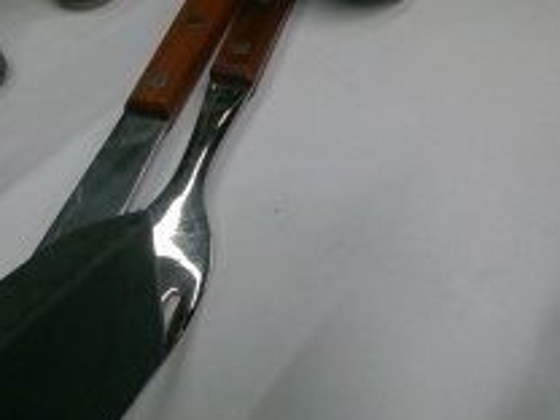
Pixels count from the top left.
<question>How far is it from the wood-handled fork located at column 187, row 222 over to the wood-handled knife located at column 200, row 20? Report lengths in centimeters. Digits only.</question>
<answer>7.0</answer>
<question>What is the distance between pixel column 386, row 380 and pixel column 340, row 294, measured point to point? Report lengths in centimeters. Digits only.</question>
<answer>2.3</answer>
<question>Give an estimate of the distance between pixel column 152, row 87 and pixel column 22, row 300. Report lengths in centimeters. Digits only.</question>
<answer>10.9</answer>
<question>How far from the camera would you say the wood-handled knife located at column 200, row 20 is? Report lengths in centimeters. Digits only.</question>
<answer>18.6</answer>
<question>Which of pixel column 22, row 300 or pixel column 386, row 380 is the shorter distance from the camera?</question>
<answer>pixel column 22, row 300</answer>
<question>What's the depth of pixel column 152, row 87 in this frame? Report lengths in centimeters. Digits only.</question>
<answer>17.1</answer>
